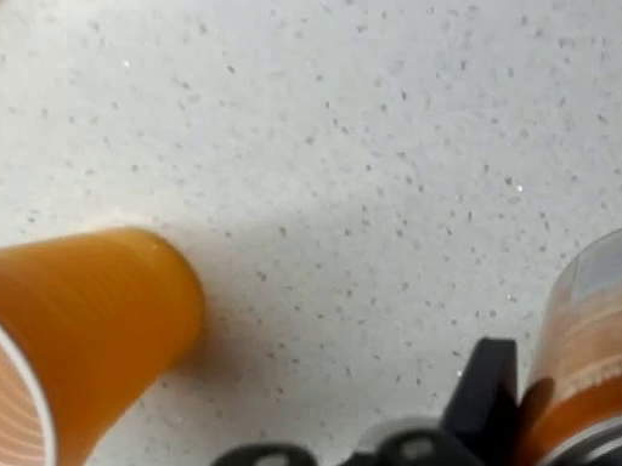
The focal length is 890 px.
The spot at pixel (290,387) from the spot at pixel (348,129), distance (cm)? 10.2 centimetres
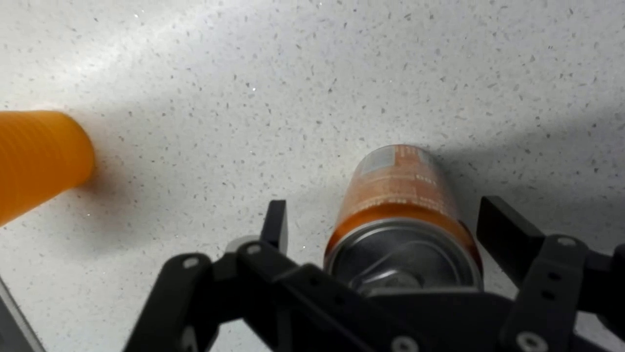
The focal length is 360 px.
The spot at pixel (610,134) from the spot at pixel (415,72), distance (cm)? 10.4 centimetres
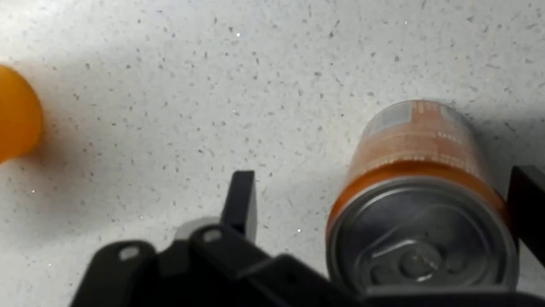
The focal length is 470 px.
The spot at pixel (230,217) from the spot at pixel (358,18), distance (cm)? 12.9 centimetres
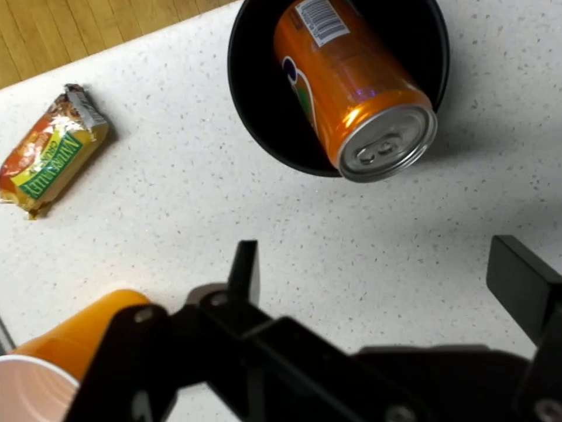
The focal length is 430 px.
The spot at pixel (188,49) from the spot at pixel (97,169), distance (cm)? 12.3 centimetres
